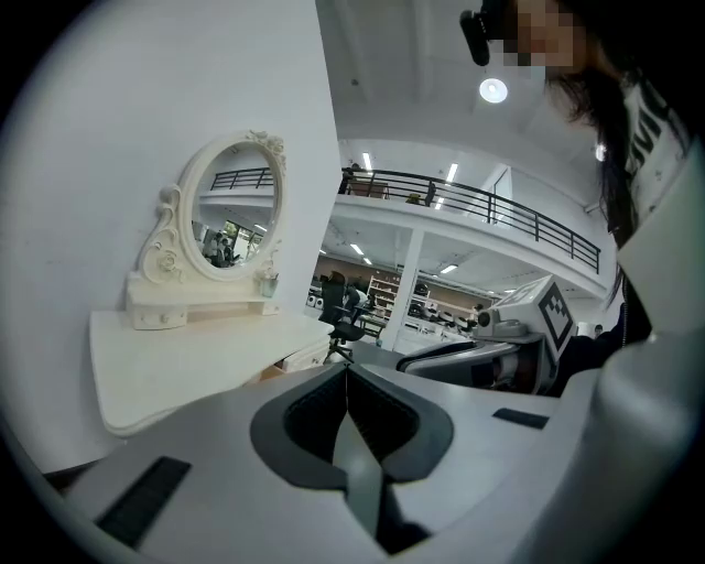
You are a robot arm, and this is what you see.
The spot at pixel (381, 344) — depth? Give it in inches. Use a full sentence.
The spot at pixel (381, 344) has a depth from the camera of 115 in.

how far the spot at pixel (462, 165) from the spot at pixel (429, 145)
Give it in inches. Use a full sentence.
The spot at pixel (429, 145) lies at a distance from the spot at pixel (462, 165) of about 45 in.

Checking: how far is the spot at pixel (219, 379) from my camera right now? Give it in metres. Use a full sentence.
From the viewpoint of this photo, the spot at pixel (219, 379) is 0.28 m away.

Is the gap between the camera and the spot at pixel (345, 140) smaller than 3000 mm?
No

